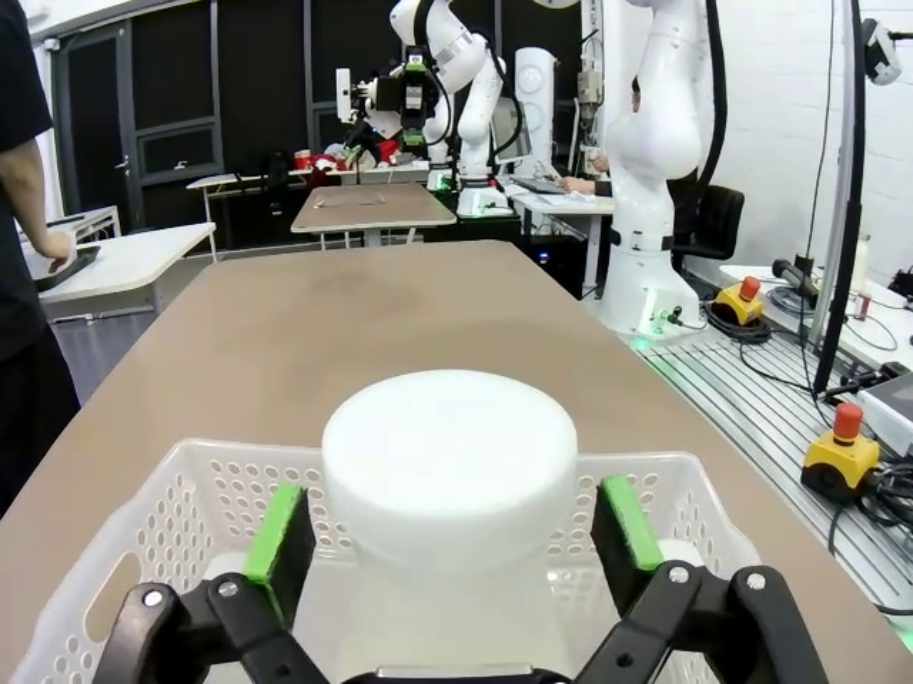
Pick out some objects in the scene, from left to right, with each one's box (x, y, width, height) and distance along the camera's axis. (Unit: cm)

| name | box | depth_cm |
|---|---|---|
| white plastic basket | [13, 440, 746, 244] | 28.2 |
| black office chair | [672, 185, 73, 87] | 236.0 |

